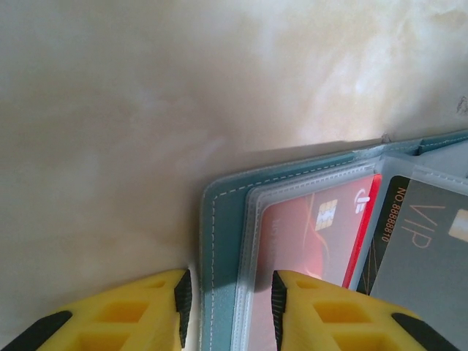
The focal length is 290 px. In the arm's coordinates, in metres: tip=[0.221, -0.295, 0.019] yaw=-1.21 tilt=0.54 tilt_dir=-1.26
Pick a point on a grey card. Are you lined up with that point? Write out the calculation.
Grey card: pixel (428, 256)
Where the gripper would land: (231, 282)
Gap right in the picture: about 0.069 m
Gap up in the picture: about -0.001 m
Picture right, in the arm's axes = (cos(yaw), sin(yaw)) = (cos(-1.21), sin(-1.21)) = (0.353, -0.936)
Picture up, in the arm's axes = (-sin(yaw), cos(yaw)) = (0.936, 0.353)
Move = gap right * picture right + gap up * picture up = 0.069 * (0.353, -0.936) + (-0.001) * (0.936, 0.353) = (0.023, -0.065) m
Target = tip + move = (0.221, -0.295) + (0.023, -0.065) = (0.244, -0.360) m
Length of the move = sqrt(0.023^2 + (-0.065)^2) = 0.069 m
Lined up (within 0.02 m)? 0.069 >= 0.02, so no
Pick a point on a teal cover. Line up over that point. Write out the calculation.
Teal cover: pixel (219, 241)
Where the gripper would land: (231, 282)
Gap right in the picture: about -0.005 m
Gap up in the picture: about 0.020 m
Picture right, in the arm's axes = (cos(yaw), sin(yaw)) = (cos(-1.21), sin(-1.21)) = (0.353, -0.936)
Picture up, in the arm's axes = (-sin(yaw), cos(yaw)) = (0.936, 0.353)
Move = gap right * picture right + gap up * picture up = -0.005 * (0.353, -0.936) + 0.020 * (0.936, 0.353) = (0.017, 0.012) m
Target = tip + move = (0.221, -0.295) + (0.017, 0.012) = (0.238, -0.283) m
Length of the move = sqrt(0.017^2 + 0.012^2) = 0.021 m
Lined up already (within 0.02 m)? 0.021 >= 0.02, so no
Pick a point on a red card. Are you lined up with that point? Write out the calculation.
Red card: pixel (307, 234)
Where the gripper would land: (231, 282)
Gap right in the picture: about 0.027 m
Gap up in the picture: about 0.012 m
Picture right, in the arm's axes = (cos(yaw), sin(yaw)) = (cos(-1.21), sin(-1.21)) = (0.353, -0.936)
Picture up, in the arm's axes = (-sin(yaw), cos(yaw)) = (0.936, 0.353)
Move = gap right * picture right + gap up * picture up = 0.027 * (0.353, -0.936) + 0.012 * (0.936, 0.353) = (0.021, -0.021) m
Target = tip + move = (0.221, -0.295) + (0.021, -0.021) = (0.242, -0.316) m
Length of the move = sqrt(0.021^2 + (-0.021)^2) = 0.030 m
Lined up (within 0.02 m)? 0.030 >= 0.02, so no
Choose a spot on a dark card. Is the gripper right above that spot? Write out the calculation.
Dark card: pixel (391, 219)
Where the gripper would land: (231, 282)
Gap right in the picture: about 0.068 m
Gap up in the picture: about 0.007 m
Picture right, in the arm's axes = (cos(yaw), sin(yaw)) = (cos(-1.21), sin(-1.21)) = (0.353, -0.936)
Picture up, in the arm's axes = (-sin(yaw), cos(yaw)) = (0.936, 0.353)
Move = gap right * picture right + gap up * picture up = 0.068 * (0.353, -0.936) + 0.007 * (0.936, 0.353) = (0.031, -0.061) m
Target = tip + move = (0.221, -0.295) + (0.031, -0.061) = (0.252, -0.356) m
Length of the move = sqrt(0.031^2 + (-0.061)^2) = 0.068 m
Lined up (within 0.02 m)? 0.068 >= 0.02, so no
